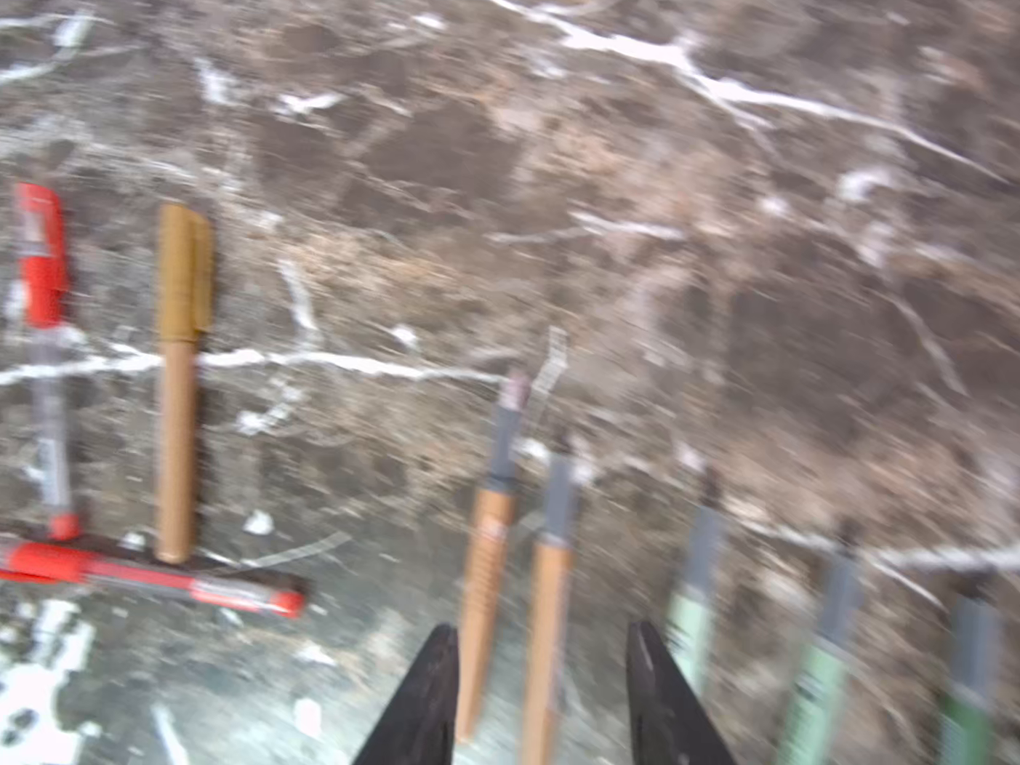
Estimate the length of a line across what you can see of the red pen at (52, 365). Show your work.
Physical size ~ 14.8 cm
Edge pixels: (35, 185), (70, 538)
Size in the image = sqrt((70 - 35)**2 + (538 - 185)**2) = 355 px
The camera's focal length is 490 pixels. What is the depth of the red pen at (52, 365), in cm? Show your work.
Depth = focal length * physical size / size in the image = 490 * 14.8 / 355 = 20.4 cm
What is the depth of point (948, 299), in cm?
19.9
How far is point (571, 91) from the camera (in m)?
0.227
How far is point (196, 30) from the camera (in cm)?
24.4
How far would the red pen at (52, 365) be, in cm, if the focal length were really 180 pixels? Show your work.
Depth = focal length * physical size / size in the image = 180 * 14.8 / 355 = 7.5 cm
